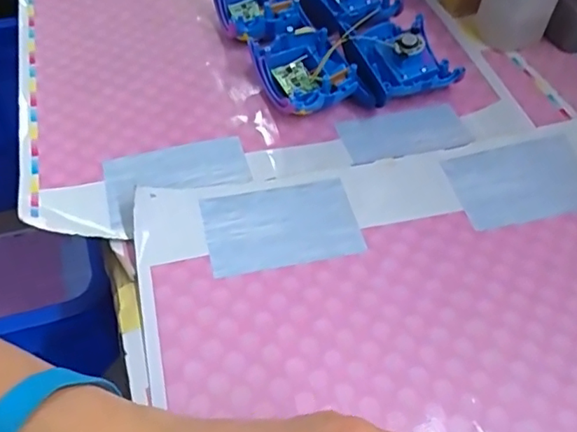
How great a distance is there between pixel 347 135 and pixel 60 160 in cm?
23.3

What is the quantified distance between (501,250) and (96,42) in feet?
1.344

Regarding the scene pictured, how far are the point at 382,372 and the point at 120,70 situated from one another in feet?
1.156

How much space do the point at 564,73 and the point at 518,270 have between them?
0.839ft

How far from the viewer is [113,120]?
0.468 meters

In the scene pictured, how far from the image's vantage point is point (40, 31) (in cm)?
54.5

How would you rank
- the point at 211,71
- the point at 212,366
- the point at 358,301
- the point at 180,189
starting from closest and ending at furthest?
the point at 212,366
the point at 358,301
the point at 180,189
the point at 211,71

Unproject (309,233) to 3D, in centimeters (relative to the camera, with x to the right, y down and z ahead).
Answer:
(1.5, 1.3, 39.8)

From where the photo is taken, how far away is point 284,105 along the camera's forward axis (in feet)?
1.501

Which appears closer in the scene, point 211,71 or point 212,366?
point 212,366

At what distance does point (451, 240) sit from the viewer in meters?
0.403

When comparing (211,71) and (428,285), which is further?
(211,71)

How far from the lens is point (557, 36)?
549mm

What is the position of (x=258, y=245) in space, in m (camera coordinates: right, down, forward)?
(-0.021, 0.020, 0.390)

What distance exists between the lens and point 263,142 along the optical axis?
0.461m

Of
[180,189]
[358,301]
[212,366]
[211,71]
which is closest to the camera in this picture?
[212,366]

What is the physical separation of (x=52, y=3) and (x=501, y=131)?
1.504 feet

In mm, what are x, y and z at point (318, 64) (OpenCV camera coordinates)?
(26, -131, 481)

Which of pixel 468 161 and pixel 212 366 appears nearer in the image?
pixel 212 366

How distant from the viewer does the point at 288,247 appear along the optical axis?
1.280 ft

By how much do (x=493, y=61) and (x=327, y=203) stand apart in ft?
0.817

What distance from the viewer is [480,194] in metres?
0.431

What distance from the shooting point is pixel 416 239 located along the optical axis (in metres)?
0.401
